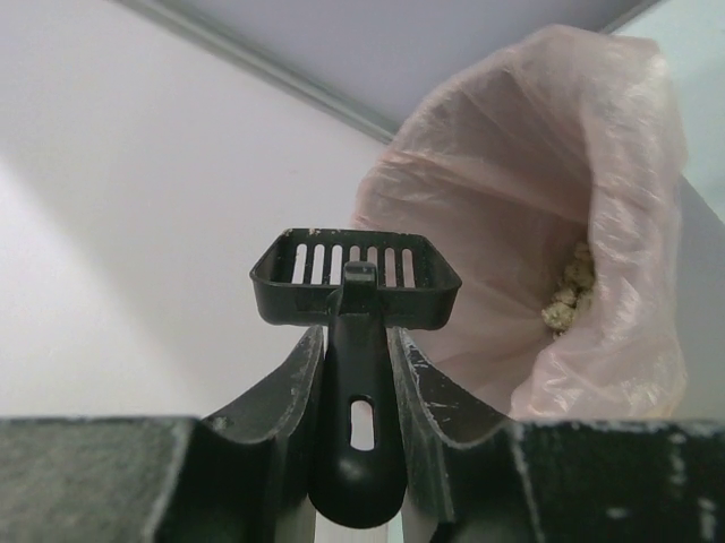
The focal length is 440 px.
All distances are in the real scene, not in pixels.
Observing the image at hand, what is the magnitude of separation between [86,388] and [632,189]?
53.0 centimetres

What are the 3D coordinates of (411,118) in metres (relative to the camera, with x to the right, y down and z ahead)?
(0.035, -0.121, 0.340)

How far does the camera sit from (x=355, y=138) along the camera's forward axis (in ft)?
2.631

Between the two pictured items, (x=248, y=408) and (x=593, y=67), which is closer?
(x=248, y=408)

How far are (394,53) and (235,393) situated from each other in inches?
21.65

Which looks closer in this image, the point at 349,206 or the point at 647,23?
the point at 647,23

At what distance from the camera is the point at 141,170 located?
56.8cm

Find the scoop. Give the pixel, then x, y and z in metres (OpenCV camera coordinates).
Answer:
(356, 277), at (-0.004, 0.001, 0.163)

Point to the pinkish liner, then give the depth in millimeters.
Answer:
(521, 203), 374 millimeters

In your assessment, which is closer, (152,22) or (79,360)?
(79,360)

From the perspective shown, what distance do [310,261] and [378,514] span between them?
16.8cm

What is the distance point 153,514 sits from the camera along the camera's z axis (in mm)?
35

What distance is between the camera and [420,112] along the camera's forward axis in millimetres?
333

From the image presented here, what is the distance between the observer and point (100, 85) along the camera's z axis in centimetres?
56.8

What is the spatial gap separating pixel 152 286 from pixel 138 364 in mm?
95

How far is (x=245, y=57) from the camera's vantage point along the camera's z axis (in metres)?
0.683

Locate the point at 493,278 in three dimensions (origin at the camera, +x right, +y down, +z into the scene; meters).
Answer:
(0.120, 0.003, 0.420)

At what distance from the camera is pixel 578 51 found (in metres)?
0.194

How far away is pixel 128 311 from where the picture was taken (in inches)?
20.35
